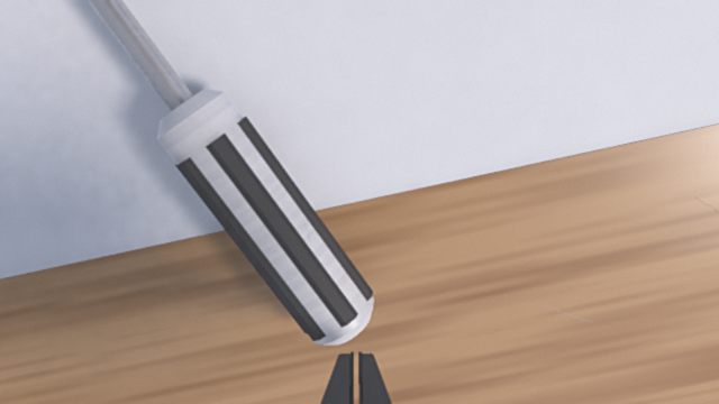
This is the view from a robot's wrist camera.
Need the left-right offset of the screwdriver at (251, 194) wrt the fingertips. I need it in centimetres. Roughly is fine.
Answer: left by 2 cm
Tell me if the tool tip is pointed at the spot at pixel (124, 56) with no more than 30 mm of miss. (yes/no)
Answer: no
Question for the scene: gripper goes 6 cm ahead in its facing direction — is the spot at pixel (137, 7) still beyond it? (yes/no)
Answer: no
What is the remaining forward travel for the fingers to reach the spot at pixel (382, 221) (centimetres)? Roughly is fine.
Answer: roughly 3 cm
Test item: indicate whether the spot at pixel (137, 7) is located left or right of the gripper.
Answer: left
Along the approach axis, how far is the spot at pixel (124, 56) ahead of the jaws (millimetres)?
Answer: roughly 26 mm
